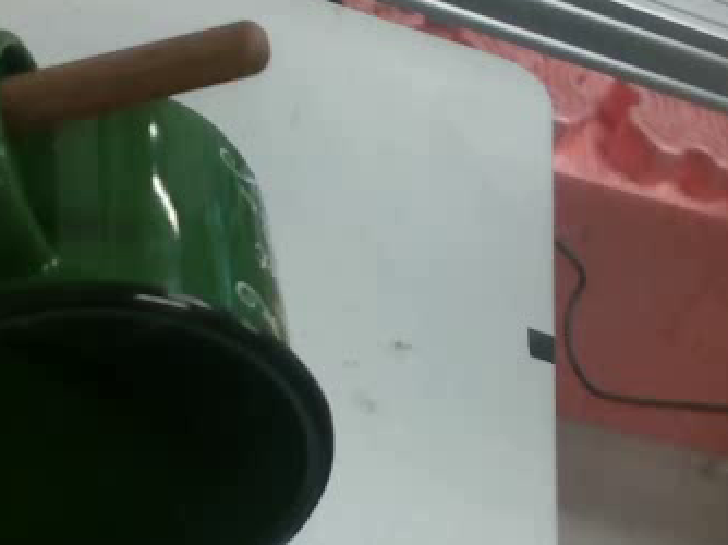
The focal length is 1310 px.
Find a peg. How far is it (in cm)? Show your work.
Position in the image: (140, 73)
Edge pixels: (6, 108), (268, 42)
Apparent size = sqrt((268 - 6)^2 + (108 - 42)^2) = 270 px
True size: about 4.5 cm
Depth = focal length * true size / apparent size = 1310 * 4.5 / 270 = 21.8 cm
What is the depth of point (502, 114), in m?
0.727
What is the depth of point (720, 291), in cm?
117.8
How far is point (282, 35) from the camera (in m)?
0.718
